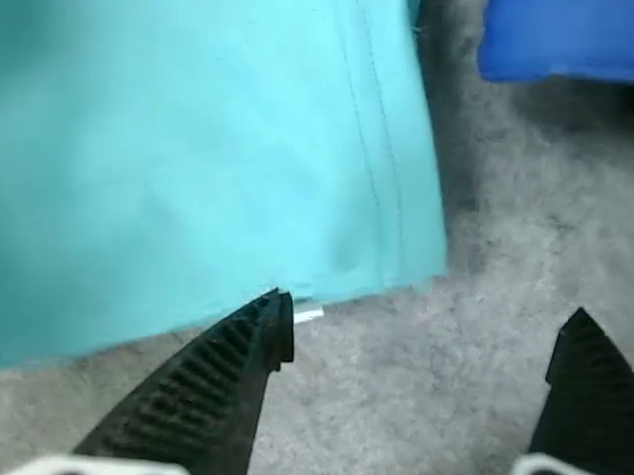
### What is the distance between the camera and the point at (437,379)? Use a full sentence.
The distance from the camera to the point at (437,379) is 176 mm.

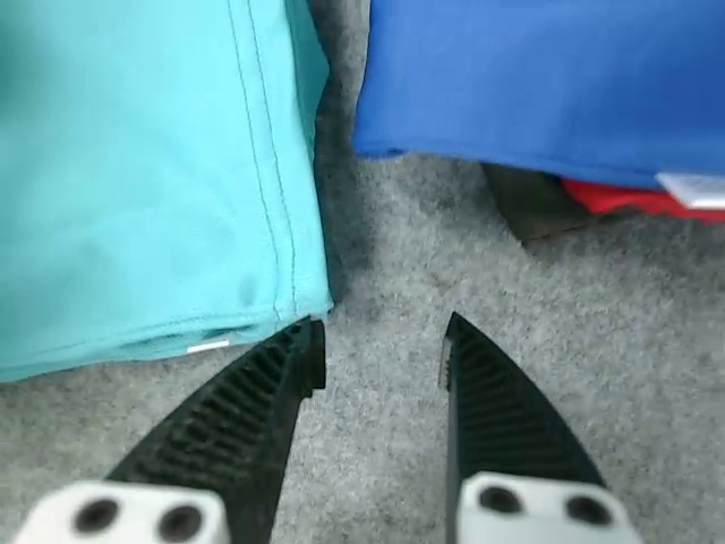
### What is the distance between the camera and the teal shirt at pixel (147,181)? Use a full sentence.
The distance from the camera to the teal shirt at pixel (147,181) is 189 mm.

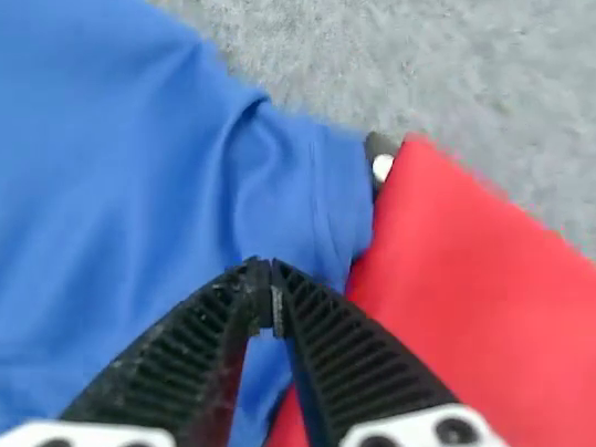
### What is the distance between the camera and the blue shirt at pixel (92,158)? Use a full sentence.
The distance from the camera to the blue shirt at pixel (92,158) is 192 mm.

